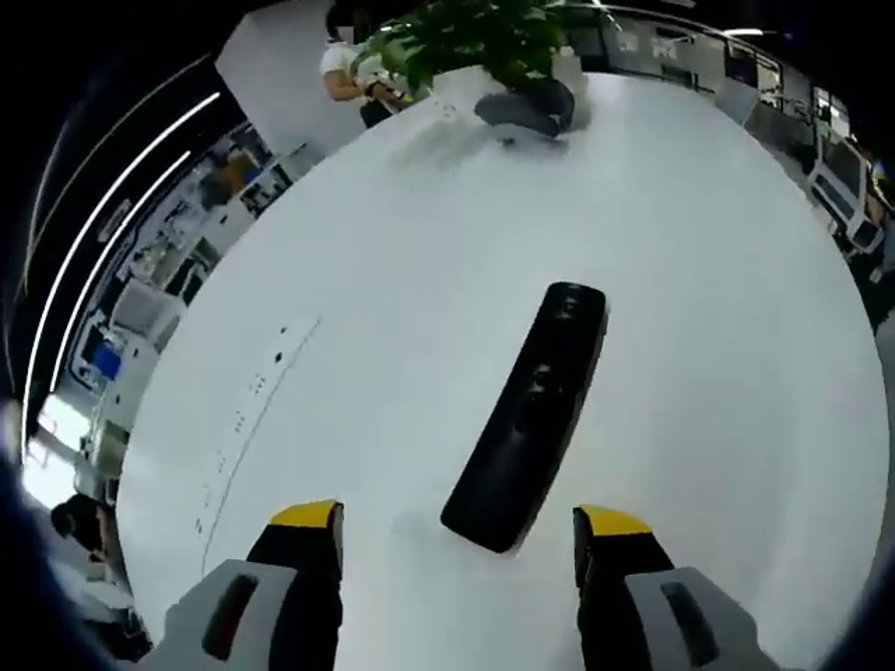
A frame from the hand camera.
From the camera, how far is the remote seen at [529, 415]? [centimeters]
14.4cm
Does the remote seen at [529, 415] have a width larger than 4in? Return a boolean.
false
